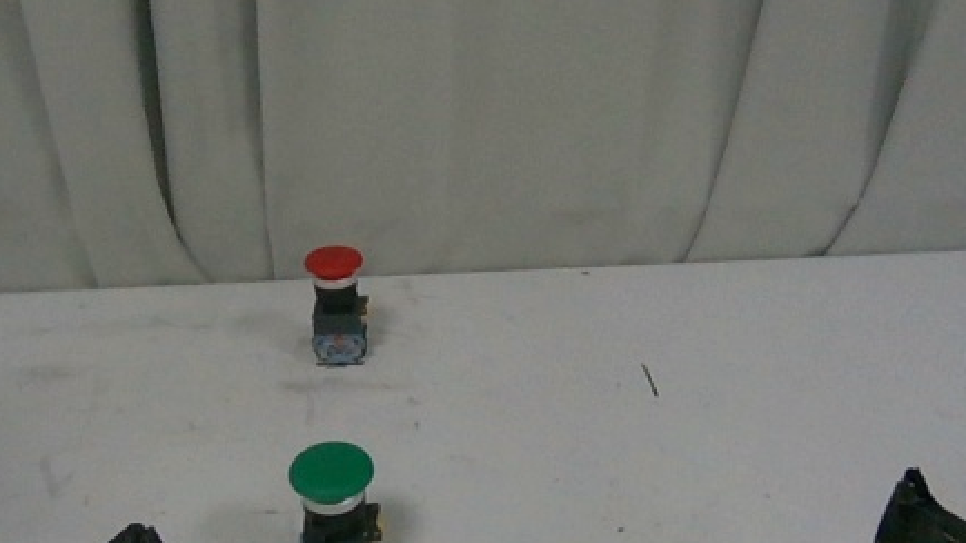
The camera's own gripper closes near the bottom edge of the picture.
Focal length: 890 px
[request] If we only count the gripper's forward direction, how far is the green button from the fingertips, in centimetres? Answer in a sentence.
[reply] The forward offset of the green button from the gripper's fingertips along the tool axis is 23.1 centimetres.
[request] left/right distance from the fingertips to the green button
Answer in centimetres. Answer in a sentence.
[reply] Measured sideways from the fingers, the position of the green button is 4.6 centimetres left.
